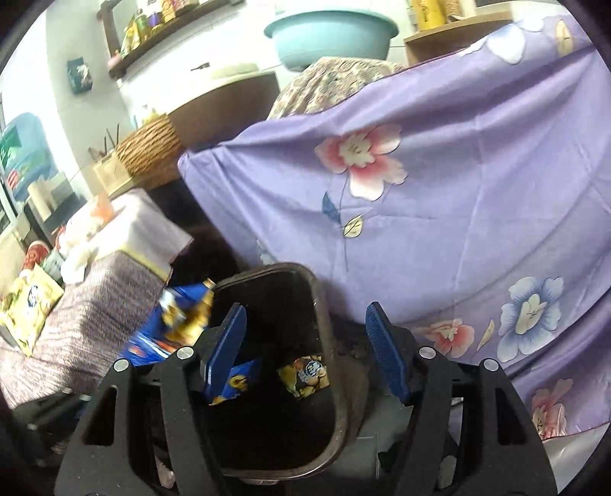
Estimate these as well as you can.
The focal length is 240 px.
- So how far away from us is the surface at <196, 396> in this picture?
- Roughly 59 millimetres from the viewpoint.
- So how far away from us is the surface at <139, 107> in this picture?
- Roughly 768 millimetres from the viewpoint.
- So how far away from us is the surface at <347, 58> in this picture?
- Roughly 350 millimetres from the viewpoint.
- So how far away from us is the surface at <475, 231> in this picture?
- Roughly 215 millimetres from the viewpoint.
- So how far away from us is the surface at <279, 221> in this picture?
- Roughly 464 millimetres from the viewpoint.
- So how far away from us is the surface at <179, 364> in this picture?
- Roughly 65 millimetres from the viewpoint.
